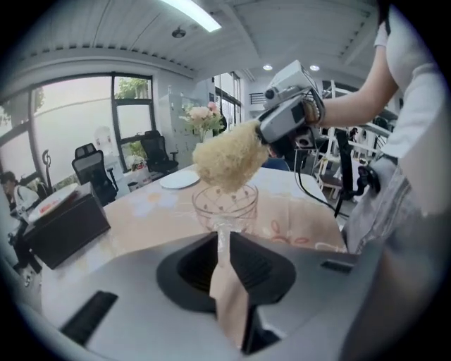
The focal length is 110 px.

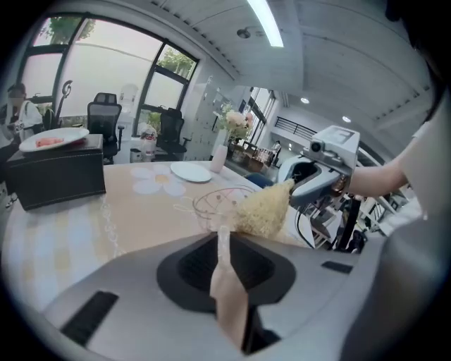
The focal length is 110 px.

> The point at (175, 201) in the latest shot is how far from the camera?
229 mm
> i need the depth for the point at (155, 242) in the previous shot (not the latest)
156 mm
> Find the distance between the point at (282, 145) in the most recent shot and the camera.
4832 mm
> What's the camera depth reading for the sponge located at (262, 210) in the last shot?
103 mm
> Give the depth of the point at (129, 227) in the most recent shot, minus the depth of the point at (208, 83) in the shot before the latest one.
-2690 mm
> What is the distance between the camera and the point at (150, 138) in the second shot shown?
1747 mm
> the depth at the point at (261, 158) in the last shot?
3975 mm
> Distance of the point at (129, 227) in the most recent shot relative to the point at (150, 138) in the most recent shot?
2232 mm
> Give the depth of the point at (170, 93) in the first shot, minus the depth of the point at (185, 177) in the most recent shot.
1342 mm
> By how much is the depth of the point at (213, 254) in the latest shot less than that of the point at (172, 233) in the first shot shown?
86 mm
